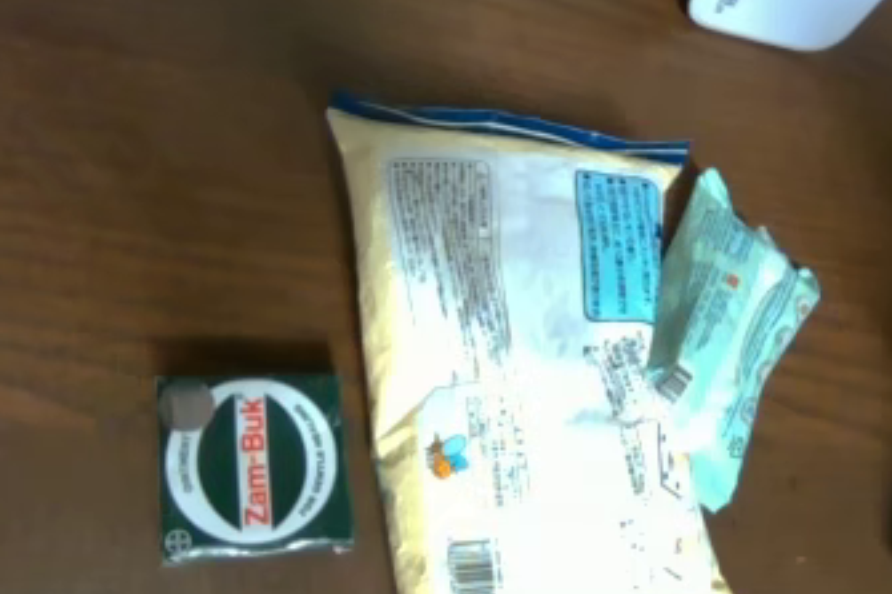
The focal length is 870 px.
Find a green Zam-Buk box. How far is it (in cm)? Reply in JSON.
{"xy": [254, 427], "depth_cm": 29.4}
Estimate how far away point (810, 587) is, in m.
0.390
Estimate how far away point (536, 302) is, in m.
0.295
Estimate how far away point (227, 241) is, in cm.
32.6
